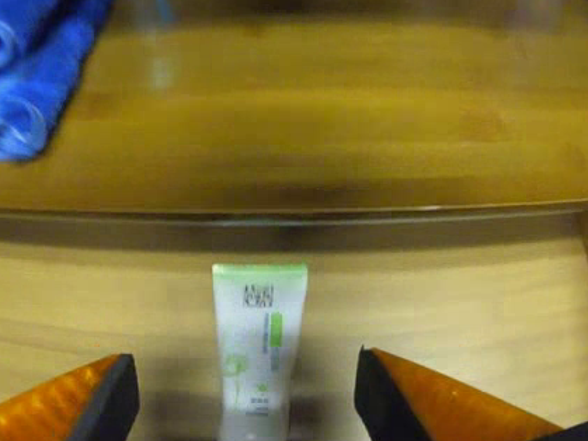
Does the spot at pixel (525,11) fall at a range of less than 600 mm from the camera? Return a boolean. true
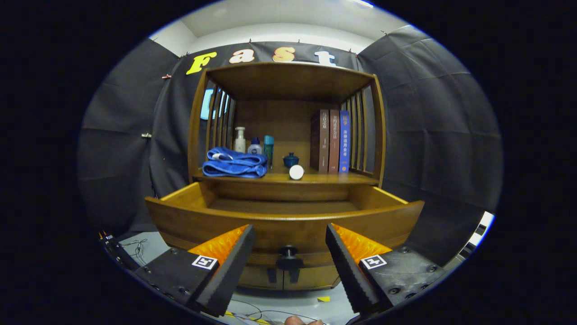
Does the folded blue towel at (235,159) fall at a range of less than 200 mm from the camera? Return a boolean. false
